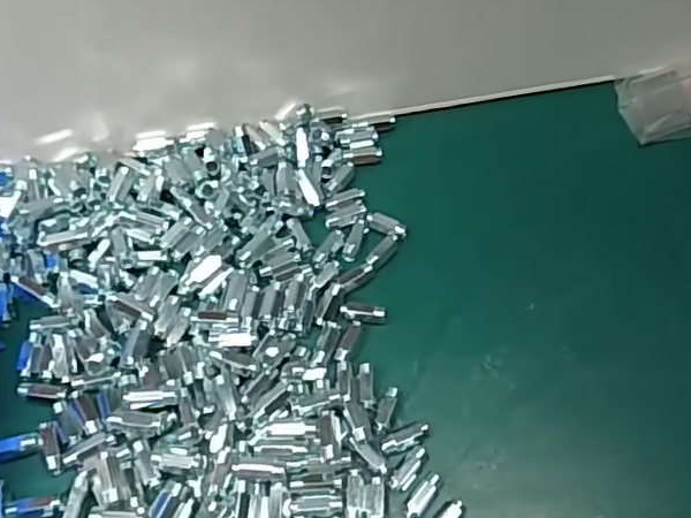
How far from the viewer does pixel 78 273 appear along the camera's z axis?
0.426 meters

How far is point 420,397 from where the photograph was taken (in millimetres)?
386

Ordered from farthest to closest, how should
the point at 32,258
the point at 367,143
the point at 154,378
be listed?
the point at 367,143 > the point at 32,258 > the point at 154,378

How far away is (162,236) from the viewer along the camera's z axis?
1.449 ft

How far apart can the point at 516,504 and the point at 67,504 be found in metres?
0.238

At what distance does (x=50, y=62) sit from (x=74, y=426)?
0.225m

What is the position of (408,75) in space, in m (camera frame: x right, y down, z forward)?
(0.047, -0.135, 0.494)

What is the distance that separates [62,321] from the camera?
1.343 feet

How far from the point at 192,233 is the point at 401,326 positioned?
14.9 cm

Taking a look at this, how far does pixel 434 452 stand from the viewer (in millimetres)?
368

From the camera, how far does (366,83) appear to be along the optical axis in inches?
19.31

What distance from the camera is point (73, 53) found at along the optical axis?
1.412 ft

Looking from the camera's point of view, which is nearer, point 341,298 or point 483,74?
point 341,298

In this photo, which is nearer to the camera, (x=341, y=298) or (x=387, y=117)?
(x=341, y=298)

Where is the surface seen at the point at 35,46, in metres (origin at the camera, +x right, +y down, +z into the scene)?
(-0.189, -0.130, 0.429)

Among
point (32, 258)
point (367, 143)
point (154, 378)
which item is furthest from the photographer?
point (367, 143)

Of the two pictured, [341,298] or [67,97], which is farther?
[67,97]

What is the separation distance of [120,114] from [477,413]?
303 mm

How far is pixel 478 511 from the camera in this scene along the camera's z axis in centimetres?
35.3

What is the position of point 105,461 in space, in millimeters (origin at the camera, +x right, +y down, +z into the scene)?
(-126, 106, 356)

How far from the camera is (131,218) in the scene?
1.470 feet

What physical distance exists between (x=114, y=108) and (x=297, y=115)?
0.120 meters

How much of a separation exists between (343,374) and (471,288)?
10.7 cm
